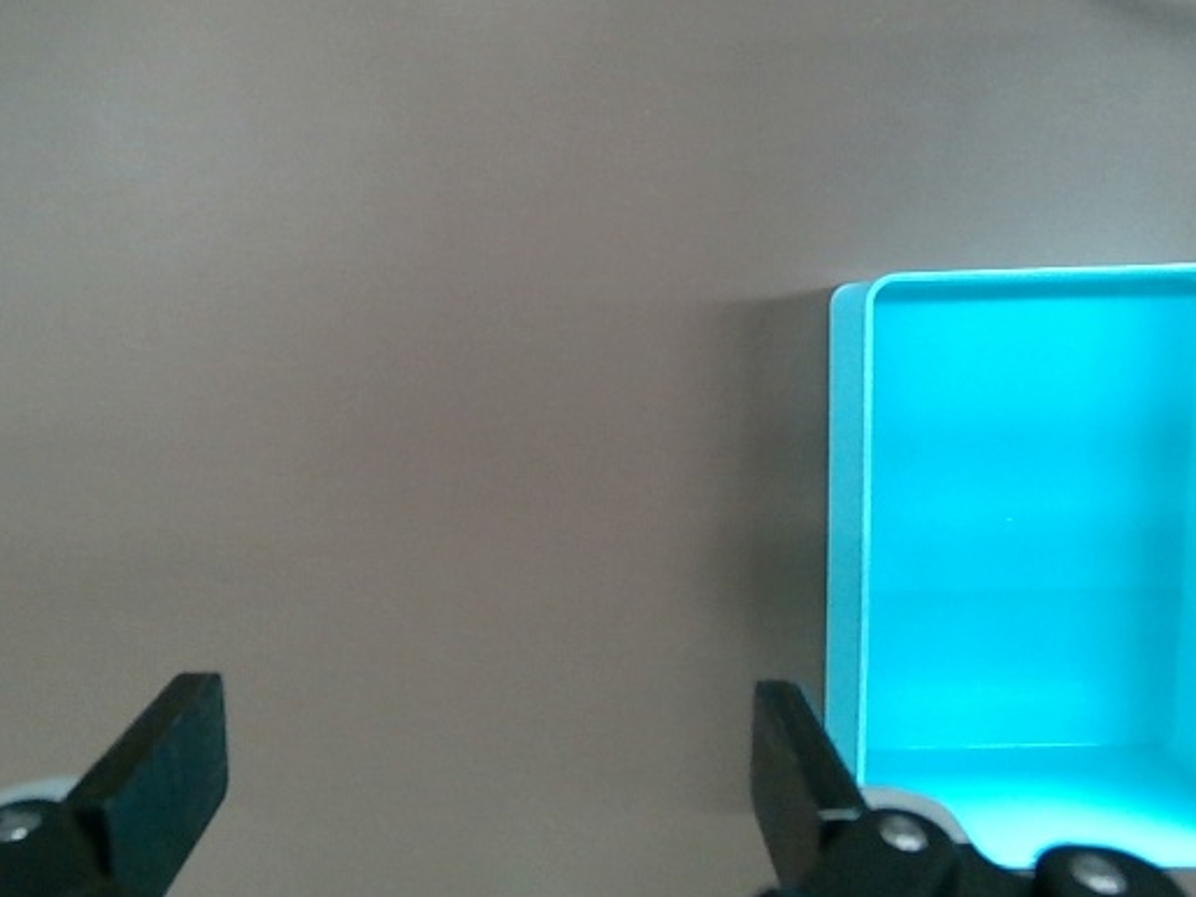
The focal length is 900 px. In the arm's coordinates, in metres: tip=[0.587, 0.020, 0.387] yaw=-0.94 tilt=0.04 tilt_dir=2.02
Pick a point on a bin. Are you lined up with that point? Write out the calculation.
Bin: pixel (844, 507)
Where the gripper would land: (559, 396)
Offset right in the picture ≈ 0.161 m
Offset up in the picture ≈ -0.057 m
Picture right, in the arm's axes = (cos(yaw), sin(yaw)) = (cos(-0.94), sin(-0.94)) = (0.590, -0.808)
Picture up, in the arm's axes = (-sin(yaw), cos(yaw)) = (0.808, 0.590)
Move = offset right · picture right + offset up · picture up = 0.161 · (0.590, -0.808) + (-0.057) · (0.808, 0.590) = (0.049, -0.164) m
Target = tip + move = (0.587, 0.020) + (0.049, -0.164) = (0.636, -0.144) m
Length of the move = √(0.049² + (-0.164)²) = 0.171 m
Lined up (within 0.02 m)? 0.171 ≥ 0.02, so no
